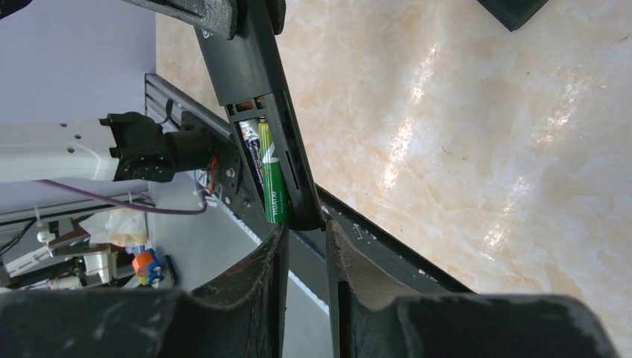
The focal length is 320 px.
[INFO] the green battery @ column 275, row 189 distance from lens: 0.138 m
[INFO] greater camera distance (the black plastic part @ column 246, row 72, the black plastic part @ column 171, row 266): the black plastic part @ column 171, row 266
